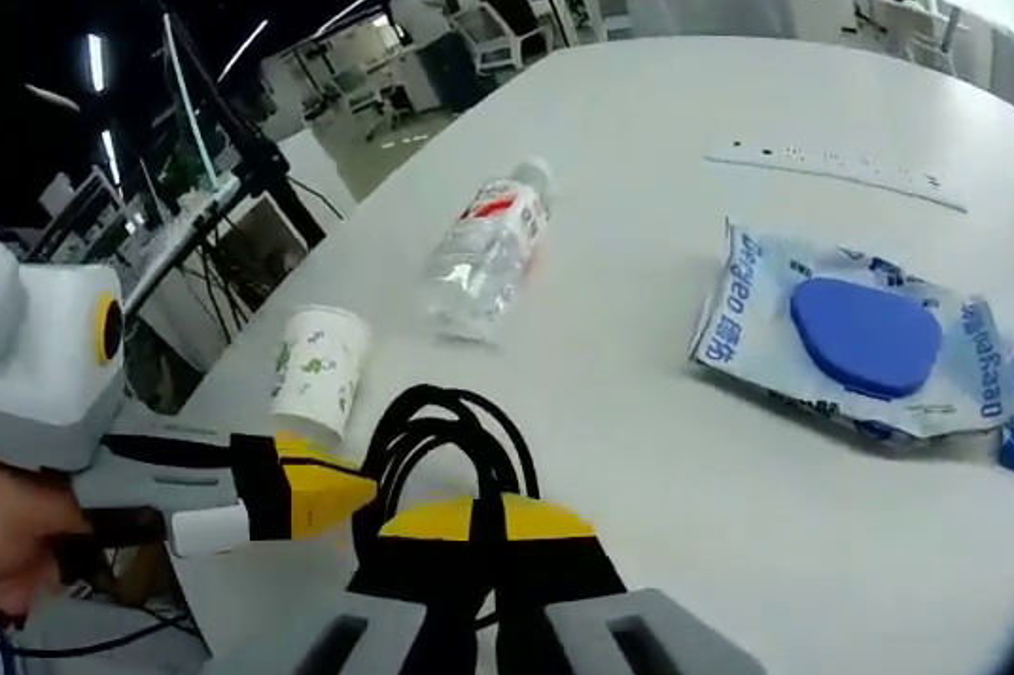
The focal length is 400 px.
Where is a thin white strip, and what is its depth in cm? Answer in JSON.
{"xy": [262, 25], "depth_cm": 351.3}
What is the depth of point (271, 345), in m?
0.389
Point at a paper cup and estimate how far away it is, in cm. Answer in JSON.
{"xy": [326, 346], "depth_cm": 25.4}
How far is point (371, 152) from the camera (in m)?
3.709
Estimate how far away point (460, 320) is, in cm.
27.6
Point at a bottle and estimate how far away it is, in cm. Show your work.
Pixel: (477, 267)
Endpoints: (453, 229), (526, 262)
Size in the image = √((526 − 453)² + (262 − 229)²) = 80 px
Real size ≈ 5.6 cm
Depth = focal length × real size / size in the image = 400 × 5.6 / 80 = 28.0 cm
